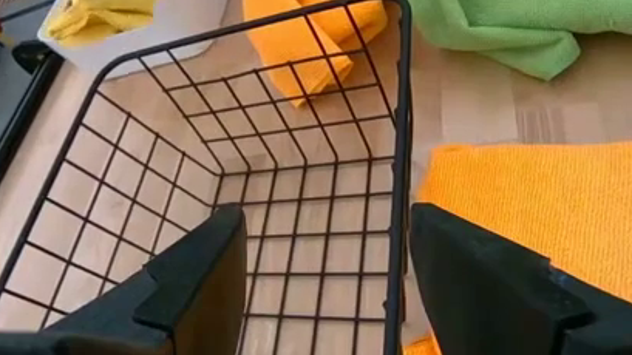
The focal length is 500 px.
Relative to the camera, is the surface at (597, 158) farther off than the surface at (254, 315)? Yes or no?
No
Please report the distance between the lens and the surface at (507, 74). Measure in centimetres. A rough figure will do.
36
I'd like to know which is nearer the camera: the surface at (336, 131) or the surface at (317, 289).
surface at (317, 289)
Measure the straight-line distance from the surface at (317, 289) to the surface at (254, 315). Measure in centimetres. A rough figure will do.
5
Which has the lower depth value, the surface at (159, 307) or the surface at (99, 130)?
surface at (159, 307)
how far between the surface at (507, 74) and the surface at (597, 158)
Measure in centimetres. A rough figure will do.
11
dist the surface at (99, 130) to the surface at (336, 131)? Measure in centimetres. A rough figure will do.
28
